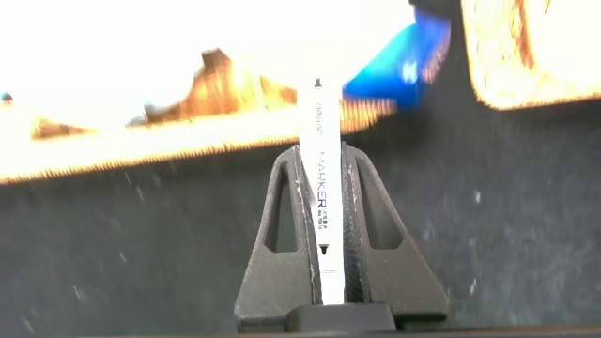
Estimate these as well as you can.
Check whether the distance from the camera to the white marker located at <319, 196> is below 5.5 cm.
Nope
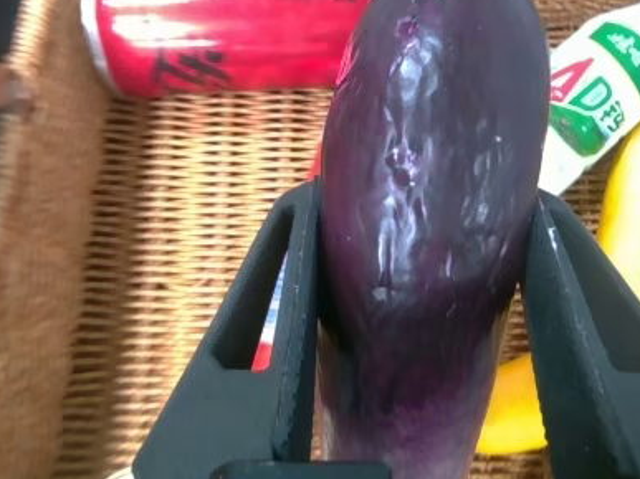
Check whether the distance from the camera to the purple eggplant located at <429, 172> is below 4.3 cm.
Nope
